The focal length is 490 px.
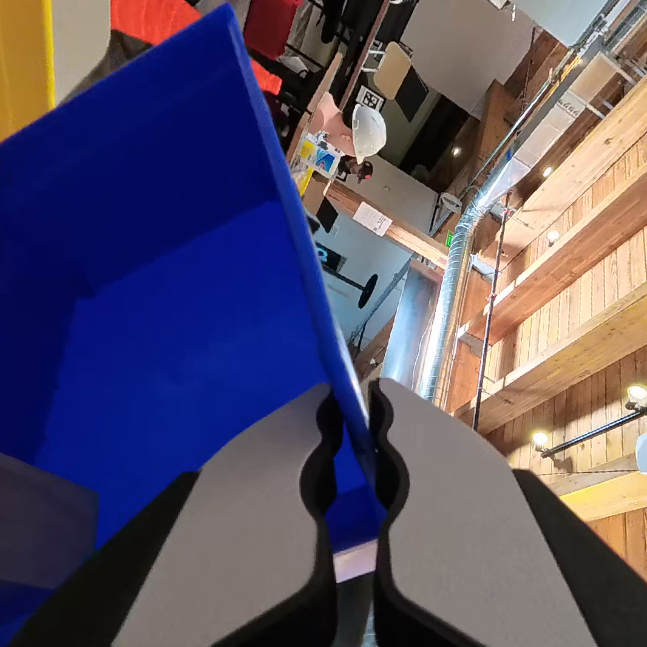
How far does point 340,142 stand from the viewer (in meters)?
2.842

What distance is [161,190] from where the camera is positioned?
13.80 inches

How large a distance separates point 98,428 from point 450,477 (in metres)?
0.227

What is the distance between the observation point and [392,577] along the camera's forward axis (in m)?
0.066

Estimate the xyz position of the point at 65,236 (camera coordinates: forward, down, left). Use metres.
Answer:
(0.356, -0.051, 0.167)

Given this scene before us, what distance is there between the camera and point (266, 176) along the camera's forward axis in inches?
13.83

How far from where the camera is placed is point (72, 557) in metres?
0.194

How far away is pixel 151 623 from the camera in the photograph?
61mm

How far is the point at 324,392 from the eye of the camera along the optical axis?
0.386ft

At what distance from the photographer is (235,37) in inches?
11.59

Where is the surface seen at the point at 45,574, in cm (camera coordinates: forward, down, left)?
(18.0, 9.7, 10.7)

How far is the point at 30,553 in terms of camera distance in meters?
0.181

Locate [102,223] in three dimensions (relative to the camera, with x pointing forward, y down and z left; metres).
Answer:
(0.356, -0.060, 0.143)
